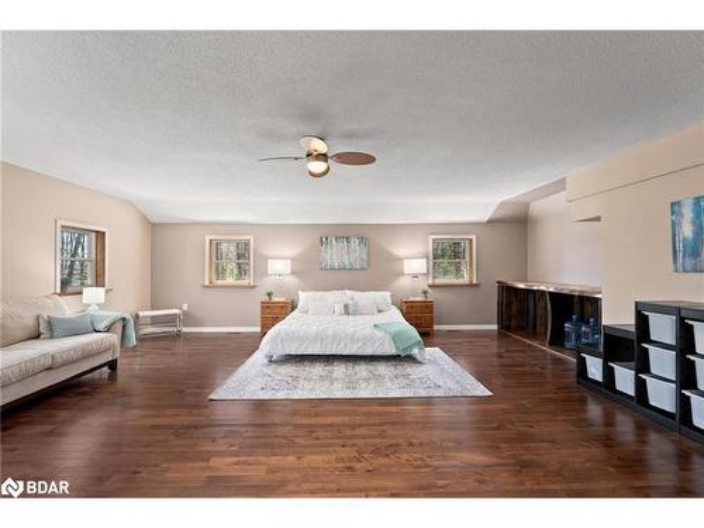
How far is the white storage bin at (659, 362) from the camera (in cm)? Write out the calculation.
Edge pixels: (643, 345), (675, 380)
True size ≈ 37.7 cm
Size in the image = √((675 − 643)² + (380 − 345)²) = 47 px
Focal length ≈ 340 px
Distance = focal length × true size / size in the image = 340 × 37.7 / 47 = 272.7 cm
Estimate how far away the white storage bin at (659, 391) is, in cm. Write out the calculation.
Edge pixels: (639, 375), (674, 413)
True size ≈ 40.7 cm
Size in the image = √((674 − 639)² + (413 − 375)²) = 52 px
Distance = focal length × true size / size in the image = 340 × 40.7 / 52 = 266.1 cm
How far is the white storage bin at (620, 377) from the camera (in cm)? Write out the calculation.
Edge pixels: (625, 362), (625, 394)
True size ≈ 28.5 cm
Size in the image = 394 − 362 = 32 px
Distance = focal length × true size / size in the image = 340 × 28.5 / 32 = 302.8 cm
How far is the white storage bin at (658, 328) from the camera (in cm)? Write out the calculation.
Edge pixels: (659, 313), (659, 342)
True size ≈ 23.8 cm
Size in the image = 342 − 313 = 29 px
Distance = focal length × true size / size in the image = 340 × 23.8 / 29 = 279.0 cm
